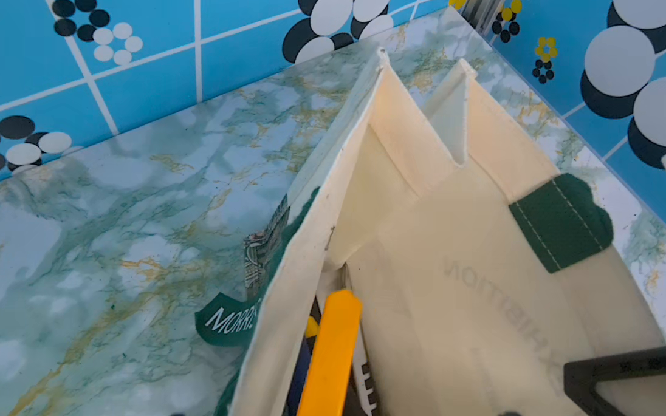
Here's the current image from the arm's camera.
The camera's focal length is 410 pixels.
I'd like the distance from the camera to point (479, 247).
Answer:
0.241 metres
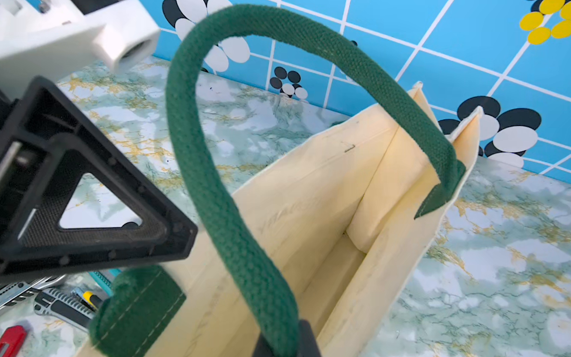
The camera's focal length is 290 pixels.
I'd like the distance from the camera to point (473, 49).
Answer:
0.386 metres
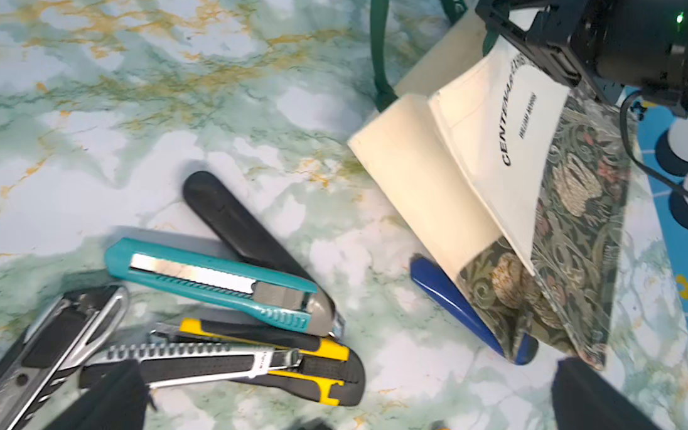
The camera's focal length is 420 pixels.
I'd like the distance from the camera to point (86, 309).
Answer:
0.263 metres
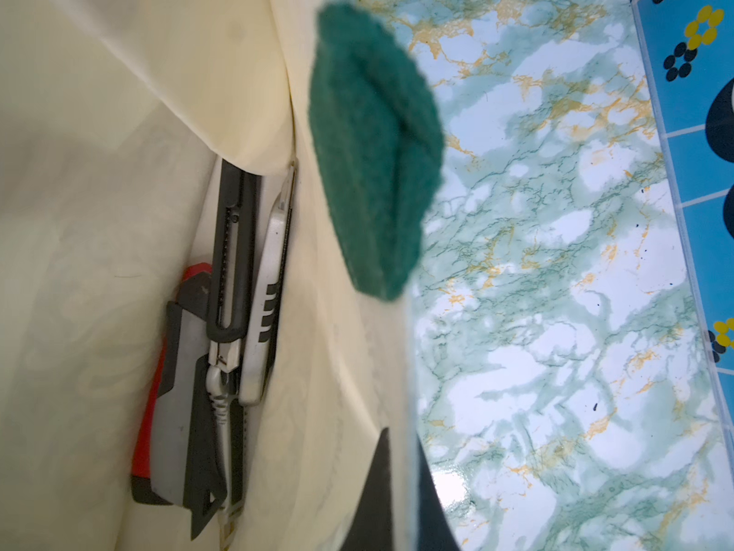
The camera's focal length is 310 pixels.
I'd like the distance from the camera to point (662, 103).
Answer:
0.325 metres
